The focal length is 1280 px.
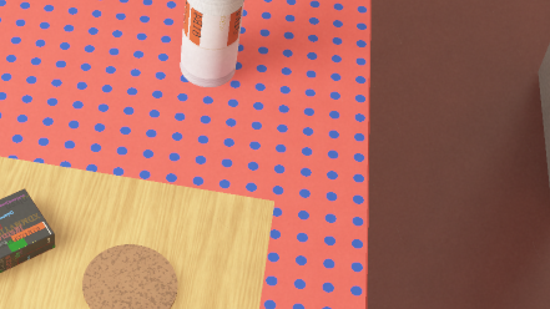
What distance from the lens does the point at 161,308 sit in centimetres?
132.0

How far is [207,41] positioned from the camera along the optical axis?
145.6cm

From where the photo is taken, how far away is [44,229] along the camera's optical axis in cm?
133.4

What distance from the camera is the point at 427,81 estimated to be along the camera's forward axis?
269.5 cm

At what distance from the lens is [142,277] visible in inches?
52.76

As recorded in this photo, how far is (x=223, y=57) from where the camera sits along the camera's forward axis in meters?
1.484

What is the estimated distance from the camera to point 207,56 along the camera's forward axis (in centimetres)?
147.6

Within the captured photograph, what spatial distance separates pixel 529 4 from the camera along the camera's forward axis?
2.873 meters

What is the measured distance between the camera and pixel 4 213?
1.341m

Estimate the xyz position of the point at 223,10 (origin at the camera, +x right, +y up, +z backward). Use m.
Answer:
(-0.057, 0.160, -1.418)

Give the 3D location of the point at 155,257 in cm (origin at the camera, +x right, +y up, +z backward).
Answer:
(-12.7, -11.0, -135.7)
